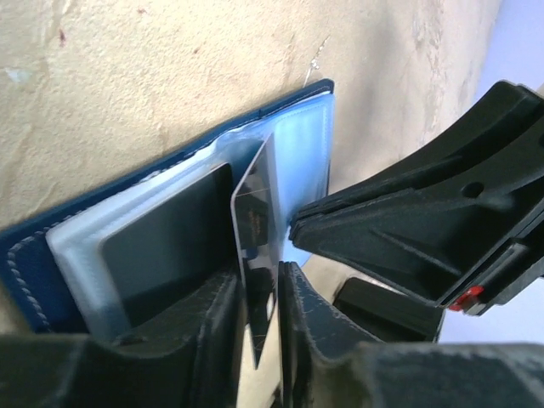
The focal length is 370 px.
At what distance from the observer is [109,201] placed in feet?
0.34

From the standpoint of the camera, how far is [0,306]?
90 millimetres

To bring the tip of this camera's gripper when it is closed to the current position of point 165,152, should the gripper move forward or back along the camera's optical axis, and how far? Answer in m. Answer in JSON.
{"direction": "back", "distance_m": 0.028}

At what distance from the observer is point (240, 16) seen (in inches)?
5.22

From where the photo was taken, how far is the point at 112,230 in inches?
3.97

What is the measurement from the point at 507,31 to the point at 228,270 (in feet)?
2.85

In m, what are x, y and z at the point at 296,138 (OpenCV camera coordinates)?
(0.011, -0.030, 0.168)

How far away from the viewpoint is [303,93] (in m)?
0.18

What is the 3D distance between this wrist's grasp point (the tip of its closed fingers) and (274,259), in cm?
0.6

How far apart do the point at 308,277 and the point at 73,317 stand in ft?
0.55

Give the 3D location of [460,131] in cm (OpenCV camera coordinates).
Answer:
(8.8, -3.4, 16.9)

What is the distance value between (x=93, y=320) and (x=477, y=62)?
0.72 m

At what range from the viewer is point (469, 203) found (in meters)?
0.15

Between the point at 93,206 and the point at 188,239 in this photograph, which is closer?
the point at 93,206

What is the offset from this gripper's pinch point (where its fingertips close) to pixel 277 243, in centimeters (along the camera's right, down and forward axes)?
(0.6, -0.8, 1.4)

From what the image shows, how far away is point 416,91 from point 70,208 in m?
0.34

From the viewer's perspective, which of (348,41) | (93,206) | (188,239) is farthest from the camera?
(348,41)

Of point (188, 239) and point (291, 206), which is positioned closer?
point (188, 239)

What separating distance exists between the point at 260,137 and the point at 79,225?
77mm

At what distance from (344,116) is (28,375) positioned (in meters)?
0.22

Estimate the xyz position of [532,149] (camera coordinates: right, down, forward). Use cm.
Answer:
(10.4, -2.2, 14.3)

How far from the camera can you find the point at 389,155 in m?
0.33

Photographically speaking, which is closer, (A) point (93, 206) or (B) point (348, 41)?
(A) point (93, 206)

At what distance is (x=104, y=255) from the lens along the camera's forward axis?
99 mm

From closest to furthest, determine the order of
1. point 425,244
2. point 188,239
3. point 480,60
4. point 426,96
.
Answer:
point 188,239
point 425,244
point 426,96
point 480,60

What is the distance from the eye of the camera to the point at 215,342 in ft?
0.25

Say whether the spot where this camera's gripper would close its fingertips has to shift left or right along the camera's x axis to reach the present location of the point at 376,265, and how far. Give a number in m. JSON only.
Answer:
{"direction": "right", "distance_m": 0.056}
